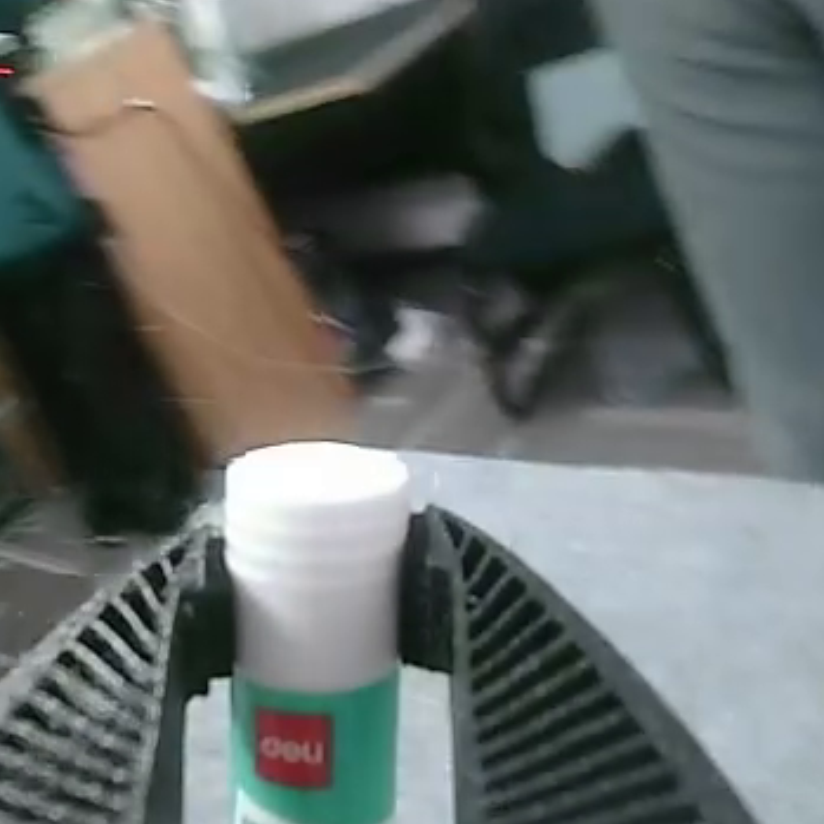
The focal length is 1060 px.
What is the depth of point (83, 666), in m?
0.106
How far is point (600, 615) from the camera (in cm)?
54.1
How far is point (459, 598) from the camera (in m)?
0.118
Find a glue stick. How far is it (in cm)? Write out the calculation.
Position in the image: (312, 657)
Endpoints: (232, 715), (397, 715)
Span in pixels = 397 - 232 = 165 px
Real span ≈ 2.0 cm
Depth = focal length * real span / span in pixels = 1060 * 2.0 / 165 = 12.8 cm
